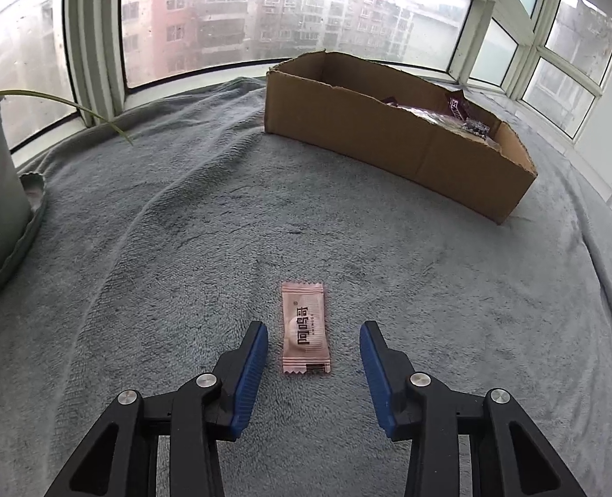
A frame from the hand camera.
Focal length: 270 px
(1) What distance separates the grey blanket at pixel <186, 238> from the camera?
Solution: approximately 15.4 centimeters
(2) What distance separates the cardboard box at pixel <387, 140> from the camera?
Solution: approximately 20.0 centimeters
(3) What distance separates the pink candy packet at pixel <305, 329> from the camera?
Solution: approximately 12.7 centimeters
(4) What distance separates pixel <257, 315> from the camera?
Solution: approximately 13.1 centimeters
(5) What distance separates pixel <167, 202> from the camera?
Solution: approximately 16.4 centimeters
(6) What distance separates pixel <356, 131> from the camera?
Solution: approximately 20.6 centimeters
